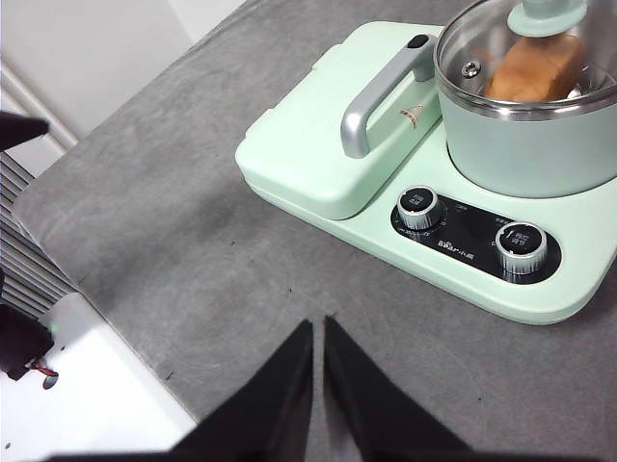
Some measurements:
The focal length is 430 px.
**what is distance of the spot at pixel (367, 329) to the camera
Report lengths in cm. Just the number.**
38.3

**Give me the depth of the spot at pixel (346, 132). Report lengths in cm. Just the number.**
37.7

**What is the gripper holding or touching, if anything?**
The gripper does not appear to be holding anything.

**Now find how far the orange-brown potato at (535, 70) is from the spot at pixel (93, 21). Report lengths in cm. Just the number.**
129.2

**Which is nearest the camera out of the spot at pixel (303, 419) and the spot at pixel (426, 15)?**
spot at pixel (303, 419)

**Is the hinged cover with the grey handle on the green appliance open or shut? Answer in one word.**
Shut

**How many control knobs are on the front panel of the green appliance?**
Two knobs

